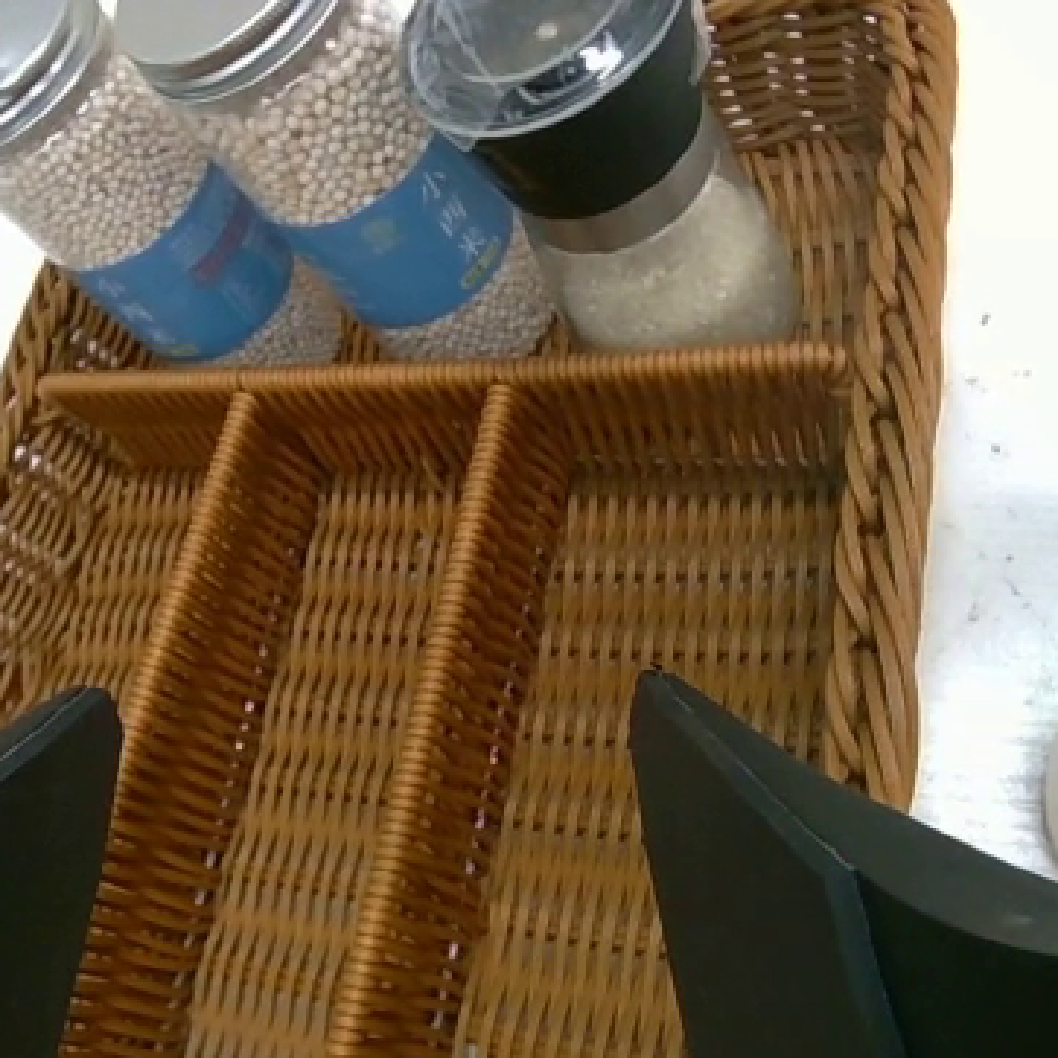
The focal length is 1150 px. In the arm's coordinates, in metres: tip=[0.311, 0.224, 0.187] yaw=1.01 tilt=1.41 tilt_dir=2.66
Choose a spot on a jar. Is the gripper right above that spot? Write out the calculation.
Jar: pixel (252, 16)
Where the gripper would land: (690, 936)
Error right in the picture: about -0.030 m
Error up in the picture: about 0.164 m
Picture right, in the arm's axes = (cos(yaw), sin(yaw)) = (cos(1.01), sin(1.01)) = (0.532, 0.847)
Picture up, in the arm's axes = (-sin(yaw), cos(yaw)) = (-0.847, 0.532)
Move = error right * picture right + error up * picture up = -0.030 * (0.532, 0.847) + 0.164 * (-0.847, 0.532) = (-0.155, 0.062) m
New position = tip + move = (0.311, 0.224) + (-0.155, 0.062) = (0.156, 0.286) m
Length of the move = sqrt((-0.155)^2 + 0.062^2) = 0.167 m
Lined up (within 0.02 m)? 0.167 >= 0.02, so no
